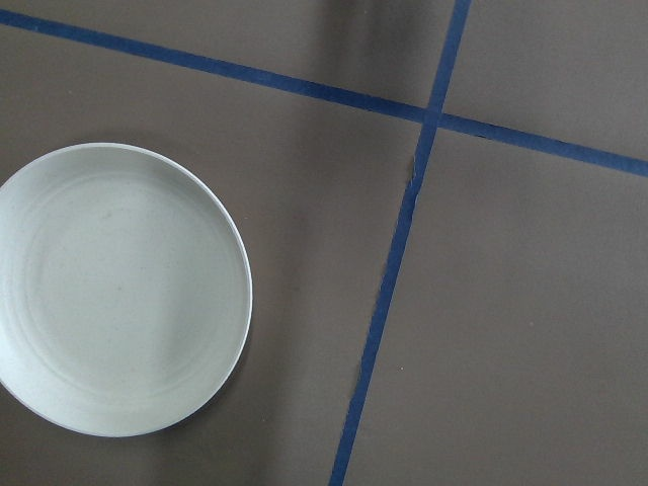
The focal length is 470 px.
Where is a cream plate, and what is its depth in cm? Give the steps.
Location: (127, 280)
Opposite edges: (126, 145), (126, 435)
Apparent size = 435 - 145 = 290 px
Actual size: about 20.5 cm
Depth = focal length * actual size / apparent size = 470 * 20.5 / 290 = 33.2 cm
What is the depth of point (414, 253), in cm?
32.9
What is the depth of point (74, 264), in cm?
34.3
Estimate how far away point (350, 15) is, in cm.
31.9
